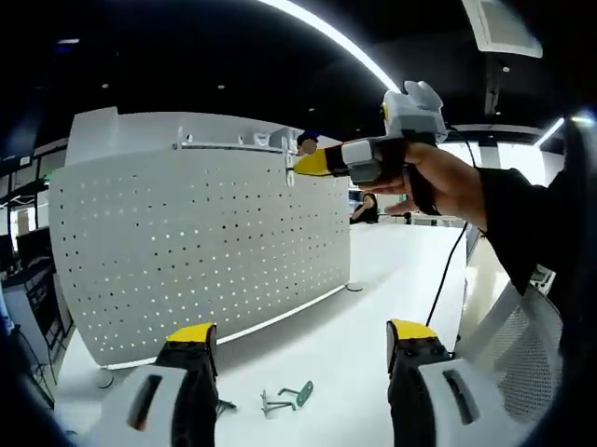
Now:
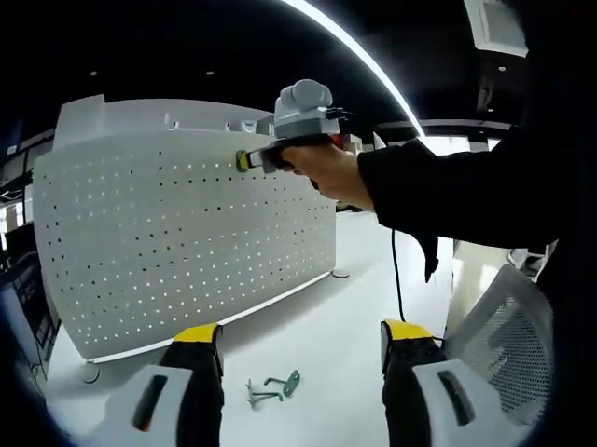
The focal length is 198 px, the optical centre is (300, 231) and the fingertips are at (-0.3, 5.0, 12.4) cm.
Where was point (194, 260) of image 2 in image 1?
[212, 275]
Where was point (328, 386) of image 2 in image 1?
[340, 397]
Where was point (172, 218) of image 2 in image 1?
[190, 235]
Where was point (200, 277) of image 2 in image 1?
[217, 291]
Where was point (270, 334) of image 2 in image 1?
[286, 347]
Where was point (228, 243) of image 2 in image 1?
[245, 259]
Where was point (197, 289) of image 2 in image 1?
[214, 303]
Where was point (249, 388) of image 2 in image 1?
[263, 398]
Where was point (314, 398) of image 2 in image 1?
[326, 407]
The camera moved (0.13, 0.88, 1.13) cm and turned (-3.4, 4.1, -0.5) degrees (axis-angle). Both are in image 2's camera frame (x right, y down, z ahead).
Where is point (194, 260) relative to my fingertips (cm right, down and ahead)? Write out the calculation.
In image 1: (212, 275)
Lens distortion: too large to triangulate
Depth ≈ 30.4 cm
Right of the camera ≈ -18.2 cm
Down from the camera ≈ 4.9 cm
Offset = (right, down, depth) - fingertips = (-18.2, 4.9, 30.4) - (-0.3, 5.0, 12.4) = (-17.9, -0.1, 18.0) cm
If I closed now, would that point be between the fingertips? no
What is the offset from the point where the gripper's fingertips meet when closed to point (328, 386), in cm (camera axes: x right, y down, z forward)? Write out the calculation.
In image 1: (340, 397)
Lens distortion: too large to triangulate
Depth ≈ 20.7 cm
Right of the camera ≈ 3.9 cm
Down from the camera ≈ 21.2 cm
Offset = (right, down, depth) - fingertips = (3.9, 21.2, 20.7) - (-0.3, 5.0, 12.4) = (4.2, 16.2, 8.3) cm
If I closed now, would that point be between the fingertips? no
